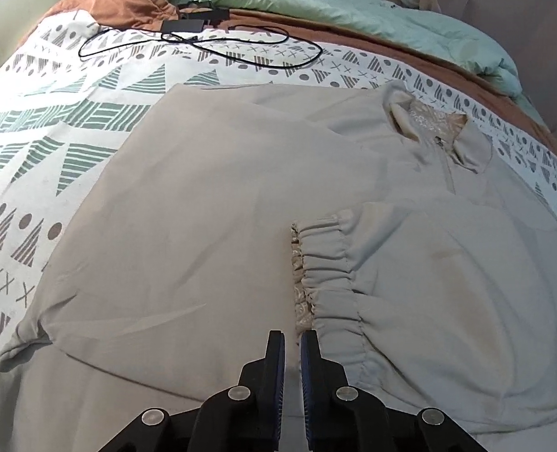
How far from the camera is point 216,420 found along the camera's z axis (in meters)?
0.059

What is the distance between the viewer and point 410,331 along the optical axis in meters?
0.165

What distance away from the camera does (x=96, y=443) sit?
9.8 centimetres

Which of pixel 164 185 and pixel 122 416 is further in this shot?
pixel 164 185

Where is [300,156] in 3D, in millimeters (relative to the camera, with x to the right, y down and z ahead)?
(19, -63, 248)

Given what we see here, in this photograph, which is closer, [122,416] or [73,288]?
[122,416]

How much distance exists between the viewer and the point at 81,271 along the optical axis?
6.10 inches

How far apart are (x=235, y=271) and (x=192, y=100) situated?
0.211 m

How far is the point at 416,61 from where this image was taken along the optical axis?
0.525 m

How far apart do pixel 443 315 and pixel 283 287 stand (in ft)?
0.406

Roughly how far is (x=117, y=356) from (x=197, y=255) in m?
0.085

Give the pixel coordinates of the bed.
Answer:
(15,169)

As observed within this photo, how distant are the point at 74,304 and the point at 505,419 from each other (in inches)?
13.21

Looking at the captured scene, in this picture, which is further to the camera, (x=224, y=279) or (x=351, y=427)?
(x=224, y=279)

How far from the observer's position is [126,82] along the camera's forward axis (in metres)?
0.319

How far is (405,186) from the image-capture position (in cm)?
24.8

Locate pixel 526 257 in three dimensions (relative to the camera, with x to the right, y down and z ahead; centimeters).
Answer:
(29.7, 2.4, 23.6)

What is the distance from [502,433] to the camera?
0.122 metres
